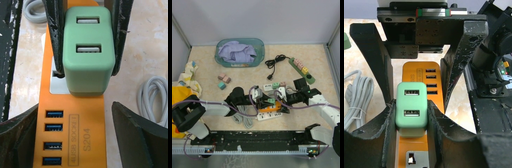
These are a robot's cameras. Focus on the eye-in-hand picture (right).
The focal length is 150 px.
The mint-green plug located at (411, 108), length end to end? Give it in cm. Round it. roughly 5 cm
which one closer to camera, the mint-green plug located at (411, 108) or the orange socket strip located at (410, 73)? the mint-green plug
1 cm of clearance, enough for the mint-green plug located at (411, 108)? no
